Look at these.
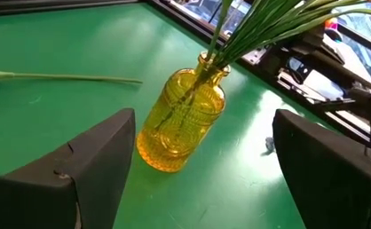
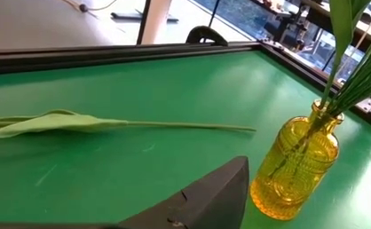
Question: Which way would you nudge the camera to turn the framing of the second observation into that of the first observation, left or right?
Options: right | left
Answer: right

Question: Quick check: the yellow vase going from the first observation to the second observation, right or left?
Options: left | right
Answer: right

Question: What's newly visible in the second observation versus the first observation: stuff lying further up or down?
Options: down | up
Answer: up

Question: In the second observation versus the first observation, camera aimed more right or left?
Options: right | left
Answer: left

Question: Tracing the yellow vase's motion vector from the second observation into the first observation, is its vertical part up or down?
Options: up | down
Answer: up

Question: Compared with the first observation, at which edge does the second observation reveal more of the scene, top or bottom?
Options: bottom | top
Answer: top

